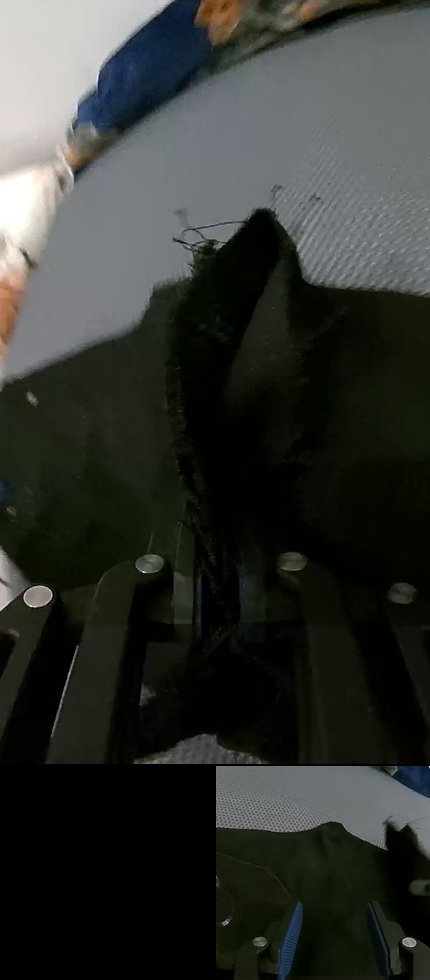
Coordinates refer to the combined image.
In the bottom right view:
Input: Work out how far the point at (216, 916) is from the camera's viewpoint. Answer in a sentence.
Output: From the viewpoint of this photo, the point at (216, 916) is 15.7 centimeters away.
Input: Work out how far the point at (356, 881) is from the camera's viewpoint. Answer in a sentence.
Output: From the viewpoint of this photo, the point at (356, 881) is 24.9 centimeters away.
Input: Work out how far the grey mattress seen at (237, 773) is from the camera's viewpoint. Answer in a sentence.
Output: From the viewpoint of this photo, the grey mattress seen at (237, 773) is 27.0 centimeters away.
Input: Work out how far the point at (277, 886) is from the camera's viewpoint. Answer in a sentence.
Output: From the viewpoint of this photo, the point at (277, 886) is 20.1 centimeters away.
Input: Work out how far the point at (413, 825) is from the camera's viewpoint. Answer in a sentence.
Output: From the viewpoint of this photo, the point at (413, 825) is 42.0 centimeters away.
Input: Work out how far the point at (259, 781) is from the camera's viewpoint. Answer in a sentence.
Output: From the viewpoint of this photo, the point at (259, 781) is 28.1 centimeters away.
